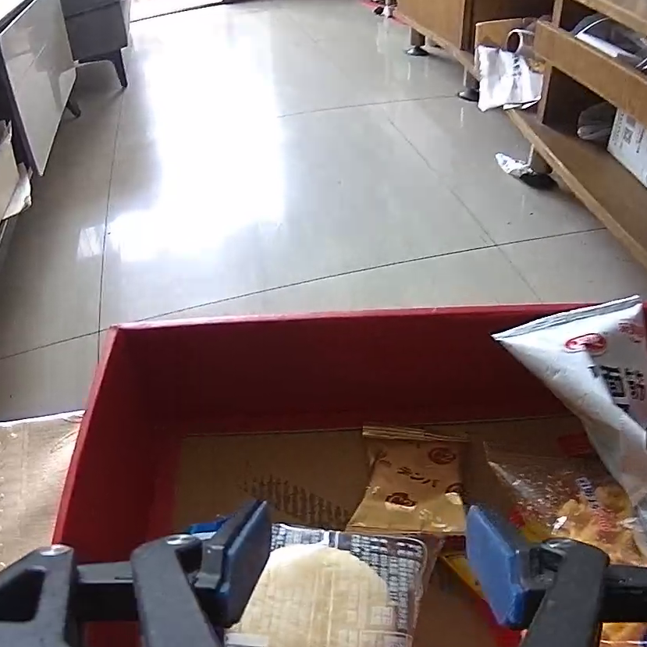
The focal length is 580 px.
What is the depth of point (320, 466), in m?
0.264
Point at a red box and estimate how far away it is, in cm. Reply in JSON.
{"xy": [285, 374], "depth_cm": 25.0}
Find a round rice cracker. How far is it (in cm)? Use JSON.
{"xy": [320, 604], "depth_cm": 17.1}
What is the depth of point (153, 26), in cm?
182.8
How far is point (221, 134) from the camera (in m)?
1.101
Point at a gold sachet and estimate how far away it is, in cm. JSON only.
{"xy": [414, 487], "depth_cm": 23.7}
